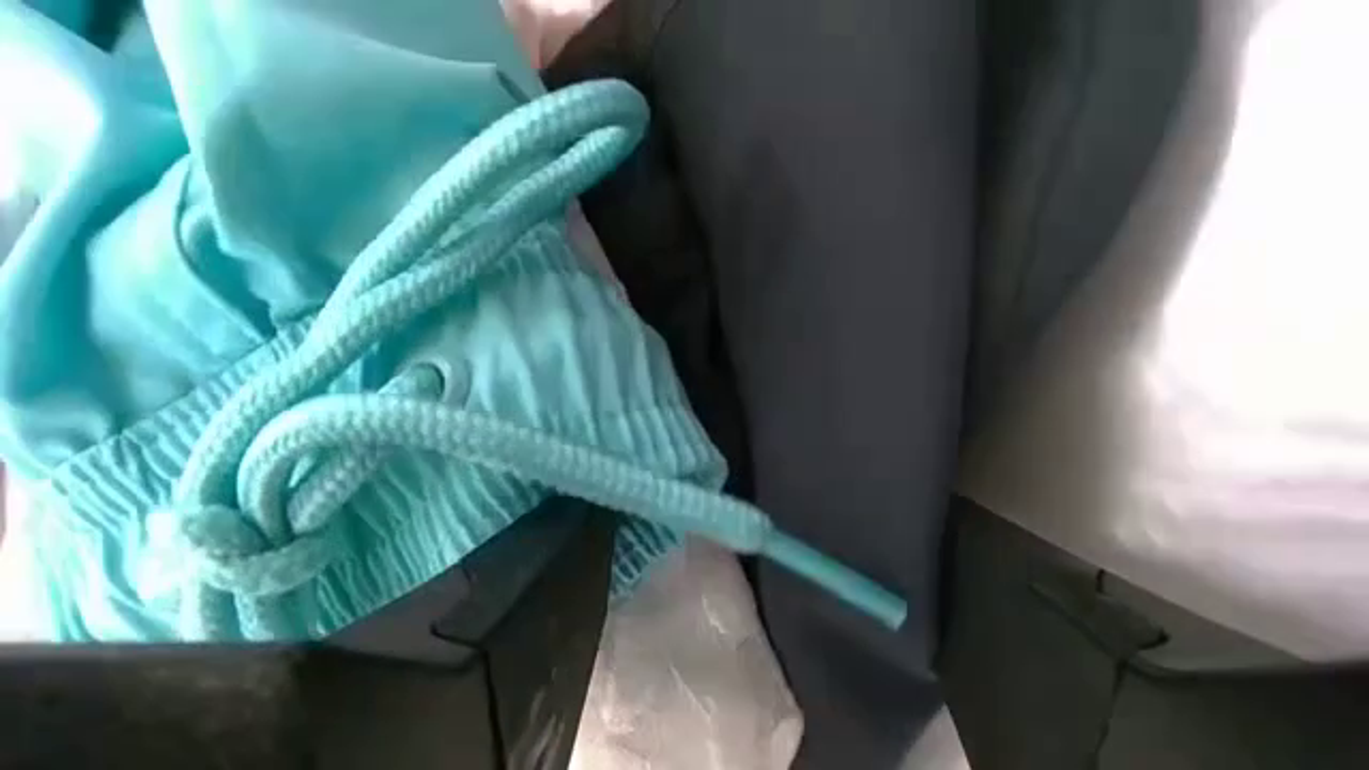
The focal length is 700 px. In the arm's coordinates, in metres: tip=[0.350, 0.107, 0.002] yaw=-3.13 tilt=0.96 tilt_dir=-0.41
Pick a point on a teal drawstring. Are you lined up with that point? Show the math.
Teal drawstring: pixel (431, 407)
Going straight down, the gripper lands at: (757, 506)
Offset right in the image ~ -0.005 m
Offset up in the image ~ 0.017 m
Image right, in the arm's axes = (cos(yaw), sin(yaw)) = (cos(-3.13), sin(-3.13)) = (-1.000, -0.012)
Image up, in the arm's axes = (-sin(yaw), cos(yaw)) = (0.012, -1.000)
Move = offset right * image right + offset up * image up = -0.005 * (-1.000, -0.012) + 0.017 * (0.012, -1.000) = (0.005, -0.017) m
Target = tip + move = (0.350, 0.107) + (0.005, -0.017) = (0.355, 0.090) m
Distance to move = sqrt(0.005**2 + (-0.017)**2) = 0.018 m
Lined up (within 0.02 m)? 0.018 < 0.02, so yes
